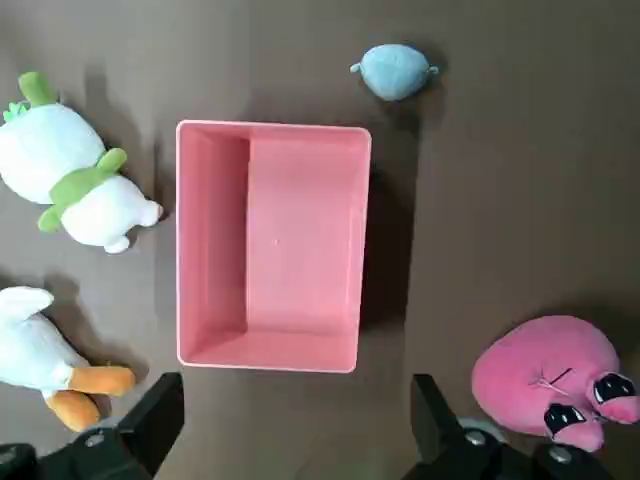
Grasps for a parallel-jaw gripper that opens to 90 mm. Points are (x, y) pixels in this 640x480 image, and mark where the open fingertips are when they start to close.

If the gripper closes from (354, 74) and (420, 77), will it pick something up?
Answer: No

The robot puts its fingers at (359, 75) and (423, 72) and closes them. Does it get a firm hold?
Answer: No

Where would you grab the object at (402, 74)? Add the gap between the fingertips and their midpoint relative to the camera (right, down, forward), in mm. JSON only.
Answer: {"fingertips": [[380, 104], [405, 43]], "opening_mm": 86, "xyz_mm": [97, -228, 524]}

